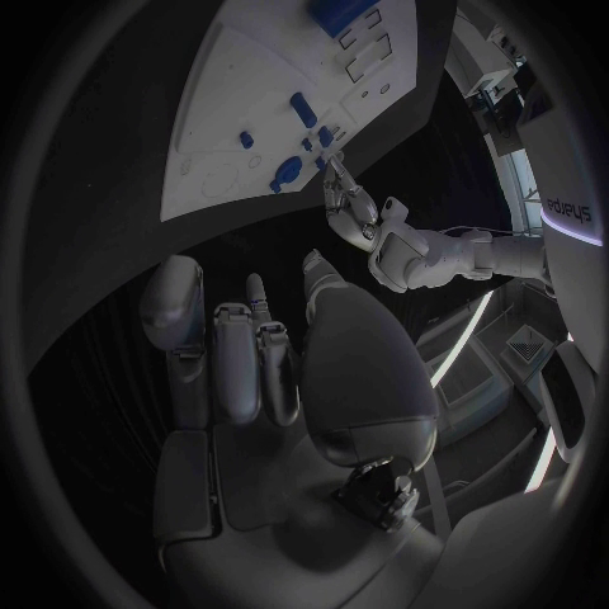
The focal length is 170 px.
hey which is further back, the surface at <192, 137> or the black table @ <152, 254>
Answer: The black table @ <152, 254>.
